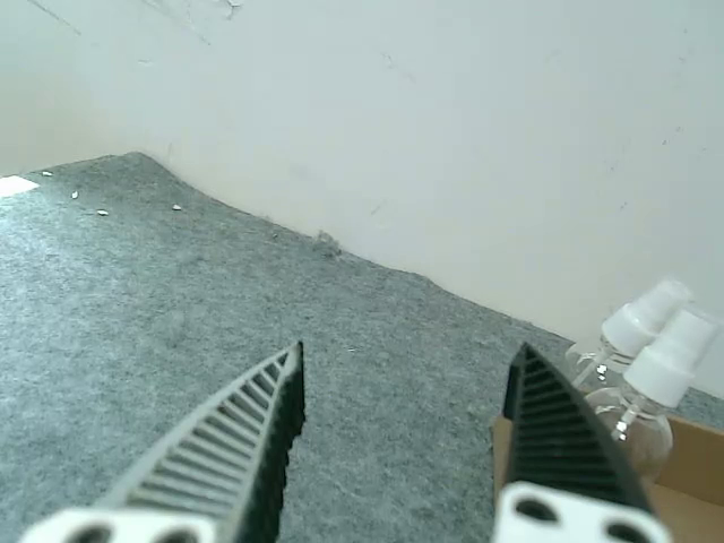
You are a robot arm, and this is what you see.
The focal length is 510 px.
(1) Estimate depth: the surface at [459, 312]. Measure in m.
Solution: About 0.46 m
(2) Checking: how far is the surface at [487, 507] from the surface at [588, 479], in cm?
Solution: About 22 cm
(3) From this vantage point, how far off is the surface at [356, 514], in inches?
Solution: About 10 in
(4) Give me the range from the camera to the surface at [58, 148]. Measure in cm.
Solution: About 59 cm
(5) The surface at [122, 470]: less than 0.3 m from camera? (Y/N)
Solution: Y
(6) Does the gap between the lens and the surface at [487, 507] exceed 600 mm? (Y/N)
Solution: N
